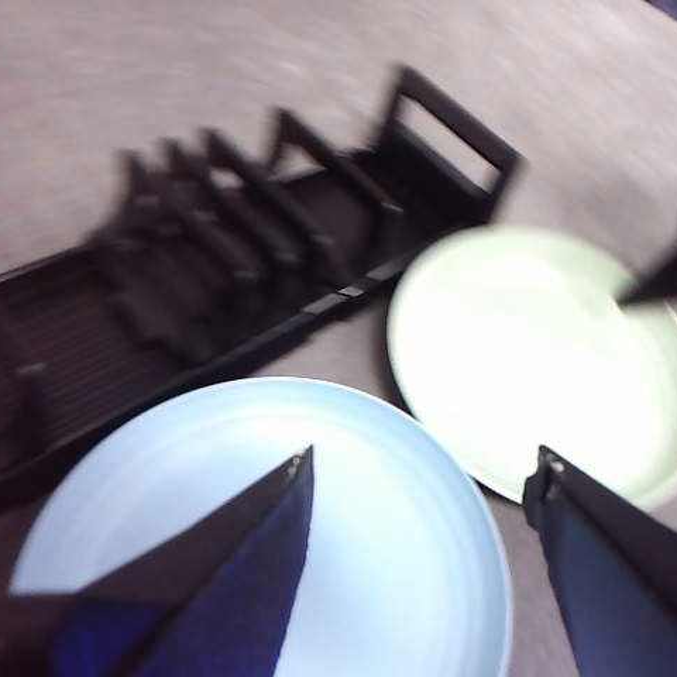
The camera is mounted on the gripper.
In this wrist-cam shot, is the green plate at column 516, row 353 on the left or the right side of the fingers? Right
which way to nudge the arm for the blue plate at column 404, row 588, left or right Left
In the direction the fingers point, how far is the blue plate at column 404, row 588 ahead of the jaws? [cm] Roughly is fine. Spell it out. Thirteen centimetres
